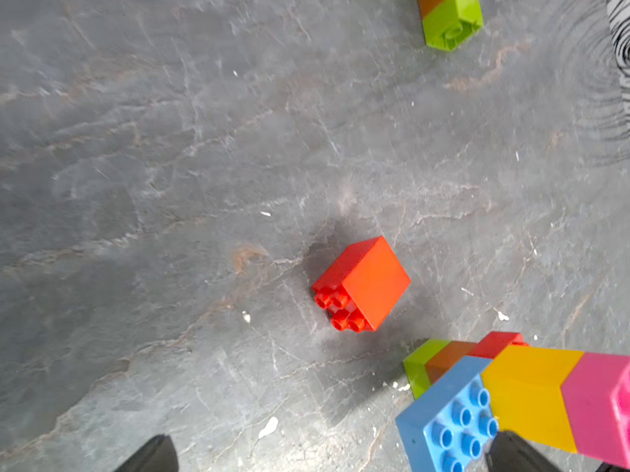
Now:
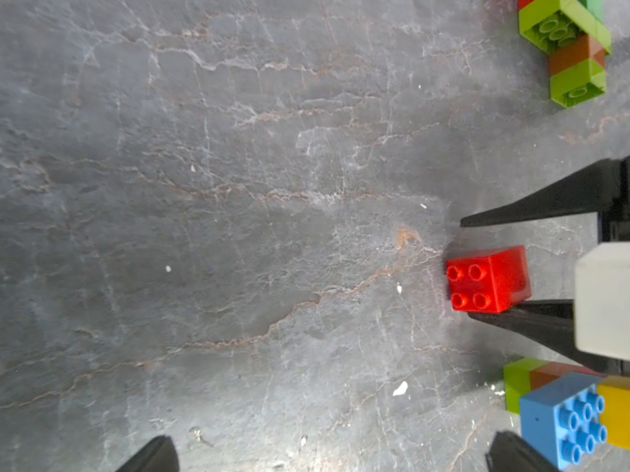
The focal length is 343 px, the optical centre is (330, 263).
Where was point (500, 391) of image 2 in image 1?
[405, 386]
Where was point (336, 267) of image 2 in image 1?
[148, 320]
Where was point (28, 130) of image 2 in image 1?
out of view
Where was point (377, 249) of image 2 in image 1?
[206, 282]
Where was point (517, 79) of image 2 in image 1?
[377, 32]
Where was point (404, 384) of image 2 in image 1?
[273, 420]
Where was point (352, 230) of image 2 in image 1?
[163, 270]
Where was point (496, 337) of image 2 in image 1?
[391, 332]
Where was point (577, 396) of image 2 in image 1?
[455, 400]
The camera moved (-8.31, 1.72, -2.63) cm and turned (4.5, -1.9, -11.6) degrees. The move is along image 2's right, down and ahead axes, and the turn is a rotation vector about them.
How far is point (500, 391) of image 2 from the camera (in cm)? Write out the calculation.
Same point in image 1: (405, 386)
Lens distortion: small, but non-square pixels can throw off triangulation
Depth by eye ≈ 24.7 cm
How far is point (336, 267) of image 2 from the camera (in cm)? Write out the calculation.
Same point in image 1: (148, 320)
Lens distortion: small
Corrected for the turn = (148, 320) rotated by (-4.5, 1.9, 11.6) degrees = (150, 310)
Shift in x = 150 − 336 = -186 px
Pixels from centre = 150 − 330 = -180 px
Depth = (focal length × move right − pixels from centre × move ahead) ÷ shift = (343 × (-8.31) − (-180) × (-2.63)) ÷ (-186) = (-2850.33 − 473.4) ÷ (-186) = -3323.73 ÷ (-186) = 17.9 cm
